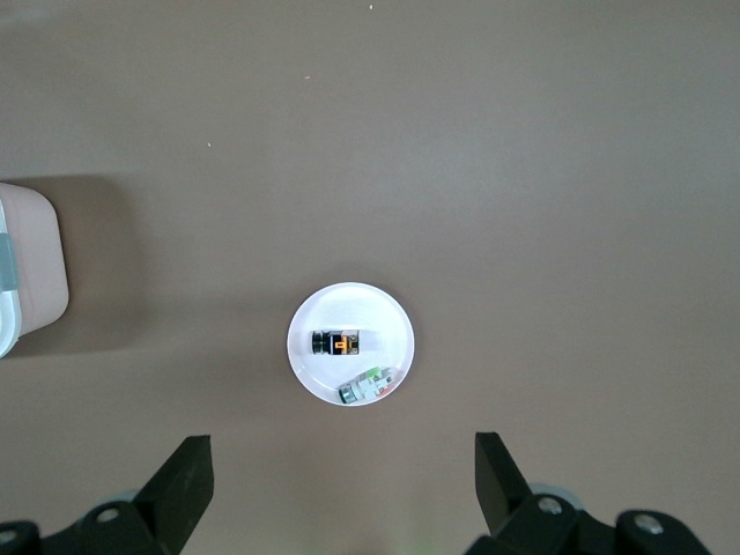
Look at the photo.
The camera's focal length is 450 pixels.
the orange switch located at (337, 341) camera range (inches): 25
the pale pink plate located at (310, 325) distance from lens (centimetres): 66
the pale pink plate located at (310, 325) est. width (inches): 7
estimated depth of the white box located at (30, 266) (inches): 22
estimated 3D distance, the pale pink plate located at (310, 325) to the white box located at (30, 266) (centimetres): 37
